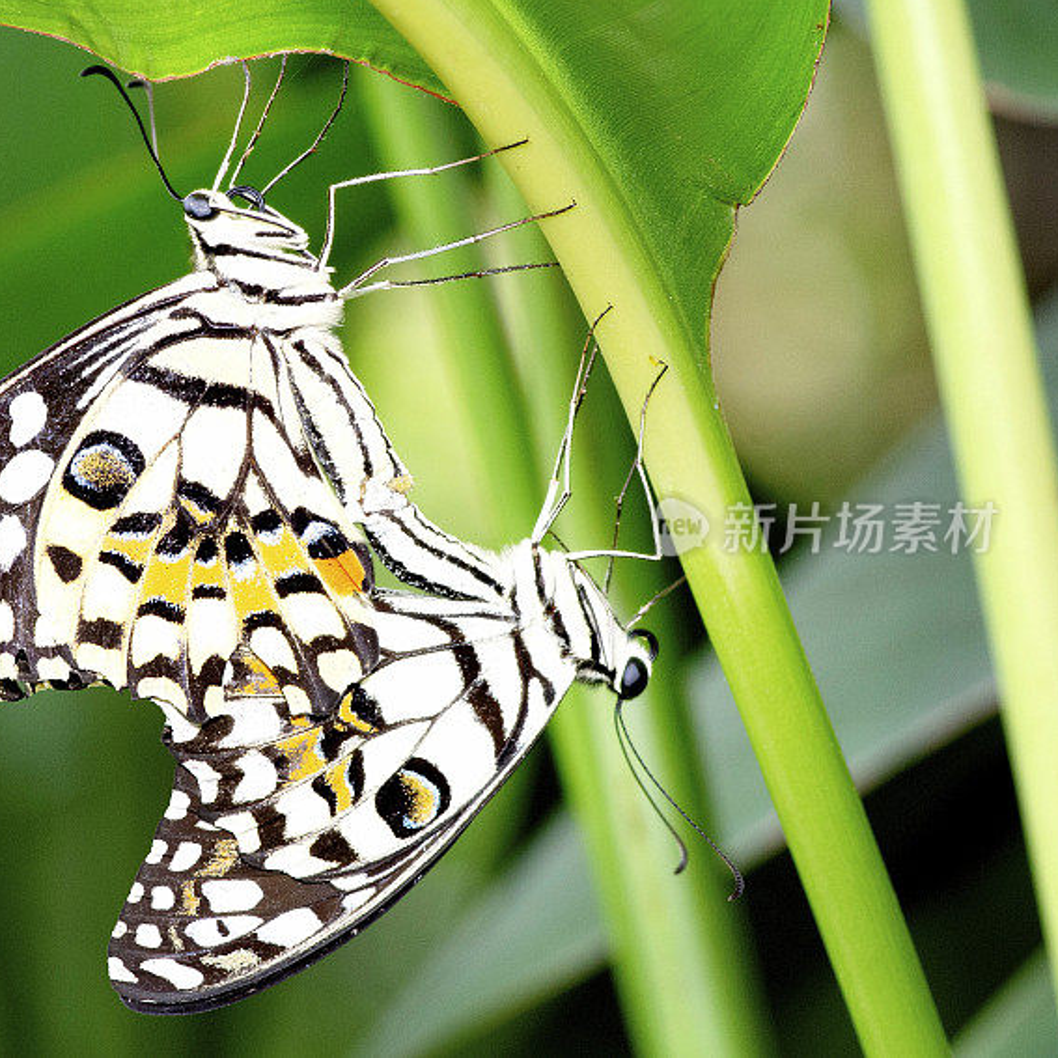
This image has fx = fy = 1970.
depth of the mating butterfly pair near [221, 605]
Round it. 15 centimeters
